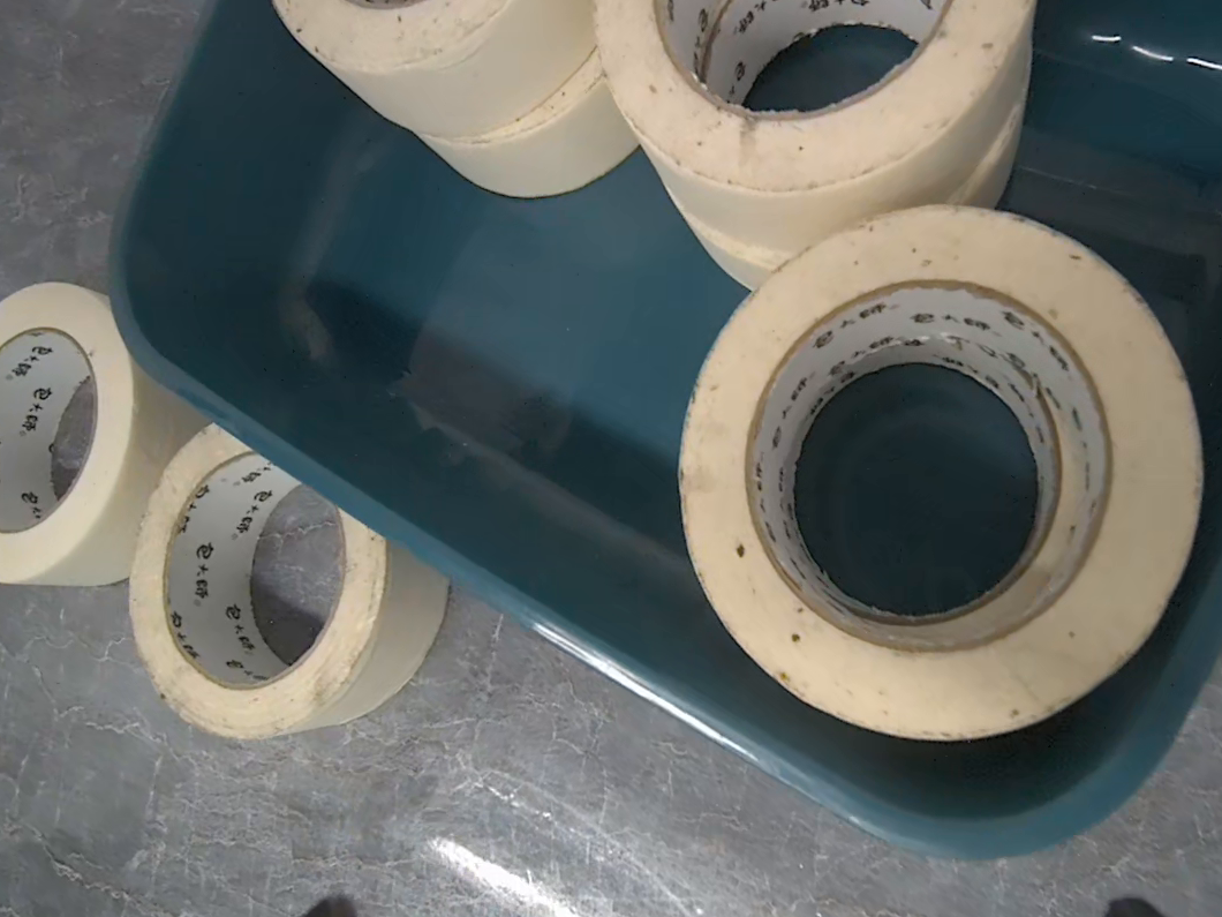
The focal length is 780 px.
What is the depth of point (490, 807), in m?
0.28
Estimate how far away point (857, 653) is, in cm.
17.6
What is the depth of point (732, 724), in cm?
18.5
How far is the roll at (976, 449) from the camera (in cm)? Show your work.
True size ≈ 11.4 cm
Edges: (728, 629), (1156, 320)
Apparent size = √((1156 - 728)² + (629 - 320)²) = 528 px
Distance from the camera = focal length × true size / apparent size = 780 × 11.4 / 528 = 16.8 cm
